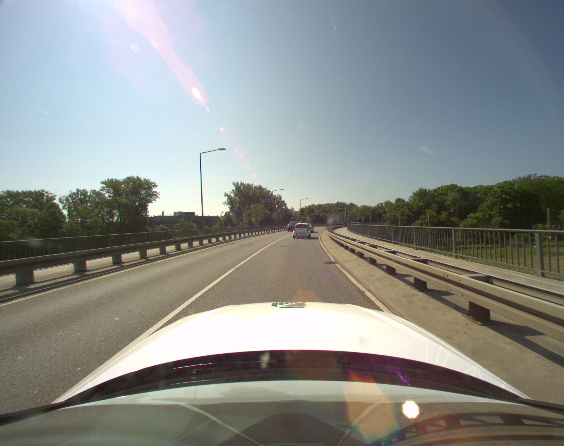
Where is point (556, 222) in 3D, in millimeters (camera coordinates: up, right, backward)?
(-108, 99235, -77399)

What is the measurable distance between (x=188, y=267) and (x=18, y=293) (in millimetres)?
3655

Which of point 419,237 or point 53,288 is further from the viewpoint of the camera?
point 419,237

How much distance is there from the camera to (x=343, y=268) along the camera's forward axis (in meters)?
6.62

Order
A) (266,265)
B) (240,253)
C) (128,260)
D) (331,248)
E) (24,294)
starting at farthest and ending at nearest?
(331,248) → (240,253) → (128,260) → (266,265) → (24,294)

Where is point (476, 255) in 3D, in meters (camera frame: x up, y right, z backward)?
(-0.96, 5.44, -6.02)

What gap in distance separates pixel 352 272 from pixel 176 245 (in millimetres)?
9848

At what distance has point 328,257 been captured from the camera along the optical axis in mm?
8821

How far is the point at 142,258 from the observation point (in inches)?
352

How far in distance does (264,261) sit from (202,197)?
15105 mm

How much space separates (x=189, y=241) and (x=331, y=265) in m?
9.03

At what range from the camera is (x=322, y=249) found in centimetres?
1172

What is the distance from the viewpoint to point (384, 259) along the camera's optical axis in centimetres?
512

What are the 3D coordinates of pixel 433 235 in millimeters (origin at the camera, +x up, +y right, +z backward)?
(-521, 5600, -8029)

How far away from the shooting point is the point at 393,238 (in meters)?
11.6

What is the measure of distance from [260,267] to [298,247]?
5743 mm

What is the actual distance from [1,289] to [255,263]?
6128mm

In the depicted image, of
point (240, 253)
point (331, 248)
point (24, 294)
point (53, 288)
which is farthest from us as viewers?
point (331, 248)

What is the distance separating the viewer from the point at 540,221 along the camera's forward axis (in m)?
73.2

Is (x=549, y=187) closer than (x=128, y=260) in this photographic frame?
No

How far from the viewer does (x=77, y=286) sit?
5274mm

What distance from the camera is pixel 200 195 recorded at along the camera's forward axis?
67.9 feet

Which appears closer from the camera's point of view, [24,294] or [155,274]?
[24,294]
